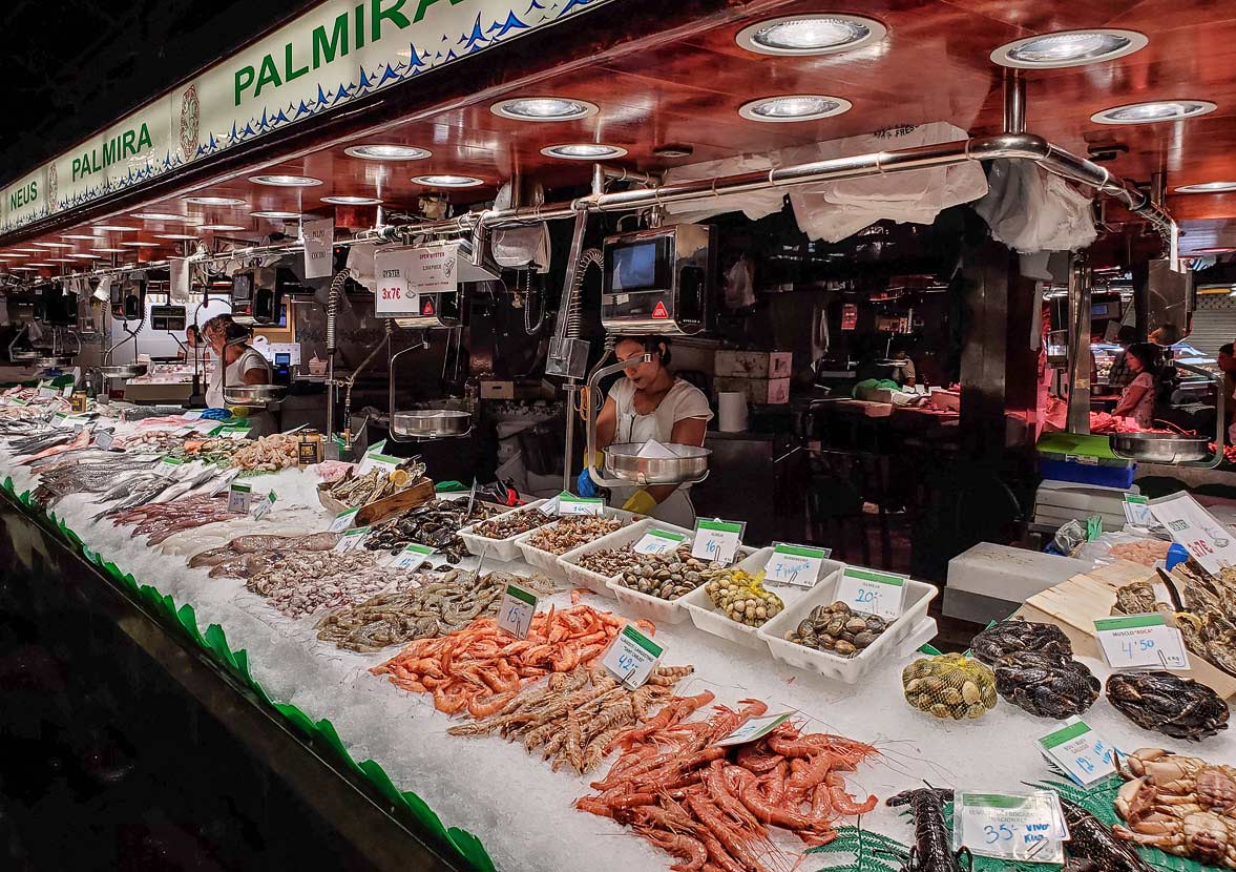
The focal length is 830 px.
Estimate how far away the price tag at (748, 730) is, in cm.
173.5
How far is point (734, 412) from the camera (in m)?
6.07
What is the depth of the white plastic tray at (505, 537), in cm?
312.3
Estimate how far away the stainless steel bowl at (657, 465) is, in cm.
274.1
